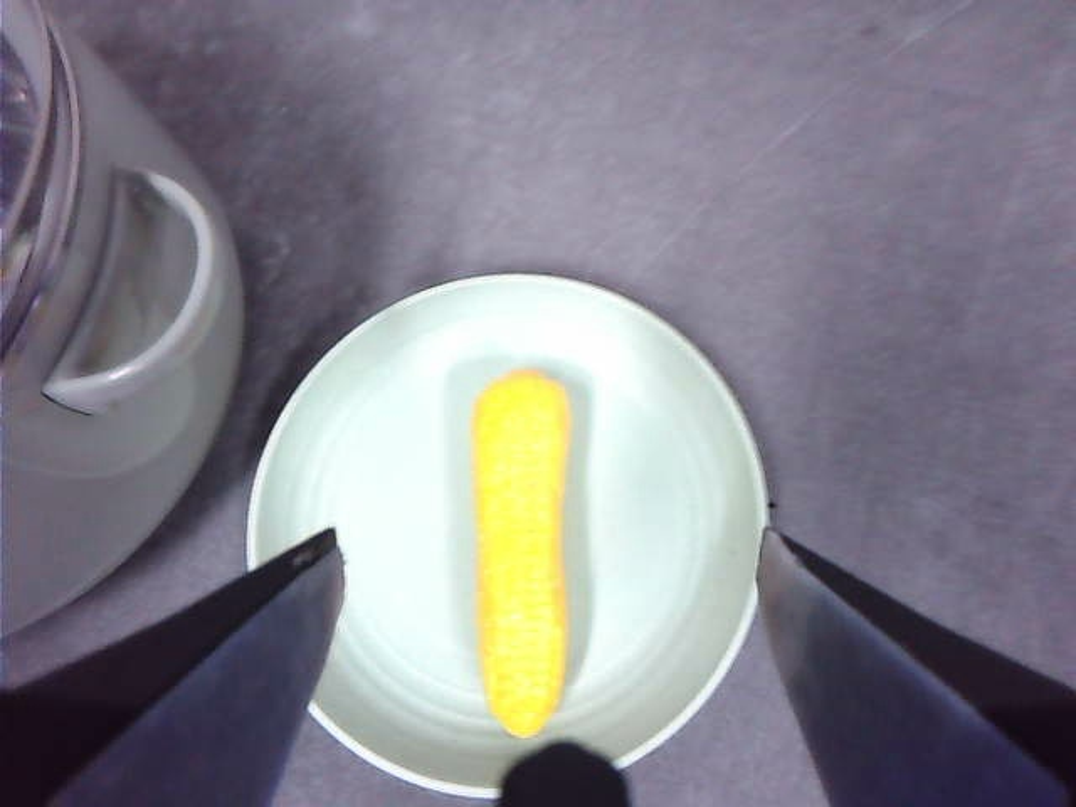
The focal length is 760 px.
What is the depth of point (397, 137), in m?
0.375
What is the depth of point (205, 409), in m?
0.290
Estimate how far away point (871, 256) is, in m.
0.350
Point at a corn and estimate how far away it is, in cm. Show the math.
Pixel: (522, 412)
Edge pixels: (521, 370), (521, 737)
Size in the image = 737 − 370 = 367 px
Actual size ≈ 13.5 cm
Distance from the camera = focal length × actual size ÷ size in the image = 760 × 13.5 ÷ 367 = 28.0 cm
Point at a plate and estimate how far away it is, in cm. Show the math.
Pixel: (367, 453)
Edge pixels: (414, 297), (610, 758)
Size in the image = √((610 − 414)² + (758 − 297)²) = 501 px
Actual size ≈ 19.7 cm
Distance from the camera = focal length × actual size ÷ size in the image = 760 × 19.7 ÷ 501 = 29.9 cm
